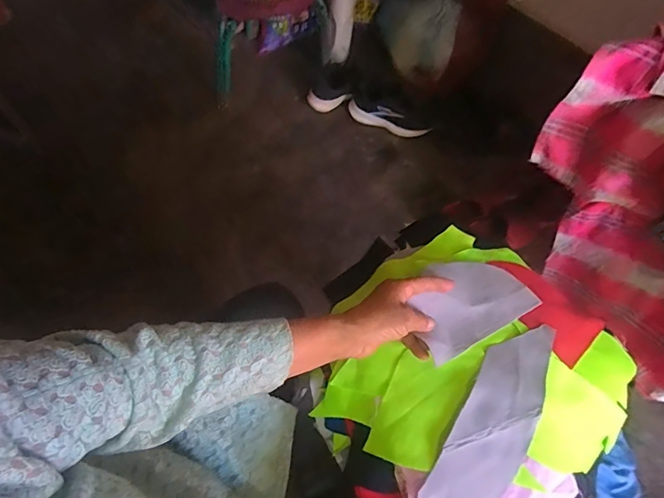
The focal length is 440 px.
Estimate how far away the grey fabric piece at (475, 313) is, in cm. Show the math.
Edge pixels: (419, 338), (518, 279)
Actual span ≈ 13.3 cm
Apparent span = √((518 - 419)² + (338 - 279)²) = 115 px
Distance from the camera = focal length × actual span / apparent span = 440 × 13.3 / 115 = 50.9 cm
